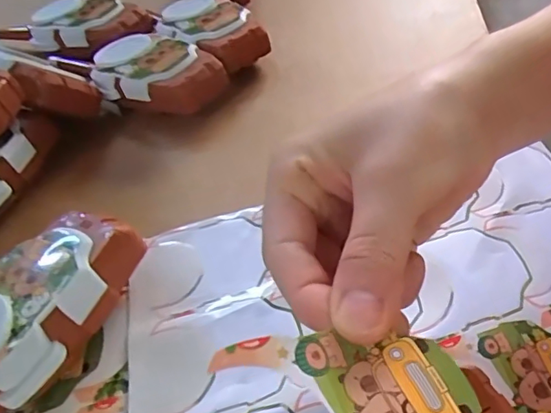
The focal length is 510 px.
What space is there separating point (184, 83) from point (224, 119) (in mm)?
36

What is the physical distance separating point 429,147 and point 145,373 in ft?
0.57

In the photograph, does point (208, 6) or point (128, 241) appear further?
point (208, 6)

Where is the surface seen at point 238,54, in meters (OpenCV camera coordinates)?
(-0.027, -0.120, 0.418)

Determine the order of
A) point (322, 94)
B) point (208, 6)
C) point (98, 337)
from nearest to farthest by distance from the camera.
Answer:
point (98, 337) < point (322, 94) < point (208, 6)

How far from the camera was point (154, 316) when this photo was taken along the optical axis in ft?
0.91

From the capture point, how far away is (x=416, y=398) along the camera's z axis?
0.448 feet

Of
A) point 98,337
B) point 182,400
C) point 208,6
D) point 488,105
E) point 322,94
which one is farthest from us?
point 208,6

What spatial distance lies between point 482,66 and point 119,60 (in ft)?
0.99

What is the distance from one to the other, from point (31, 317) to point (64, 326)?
0.01 m

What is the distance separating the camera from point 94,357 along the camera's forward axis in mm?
270

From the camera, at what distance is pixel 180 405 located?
0.789ft

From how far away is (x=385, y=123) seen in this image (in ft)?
0.59

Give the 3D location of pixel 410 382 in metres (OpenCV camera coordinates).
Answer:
(0.038, 0.050, 0.140)

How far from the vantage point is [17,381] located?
0.799ft

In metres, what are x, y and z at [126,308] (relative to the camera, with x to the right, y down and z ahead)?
(-0.076, 0.054, 0.286)

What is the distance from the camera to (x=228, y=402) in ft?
0.77

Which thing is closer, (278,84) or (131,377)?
(131,377)

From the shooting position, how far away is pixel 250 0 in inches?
19.58

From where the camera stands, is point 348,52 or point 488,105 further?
point 348,52

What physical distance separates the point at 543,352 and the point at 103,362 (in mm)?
210

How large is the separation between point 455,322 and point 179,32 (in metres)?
0.32

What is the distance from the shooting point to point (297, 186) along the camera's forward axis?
185mm
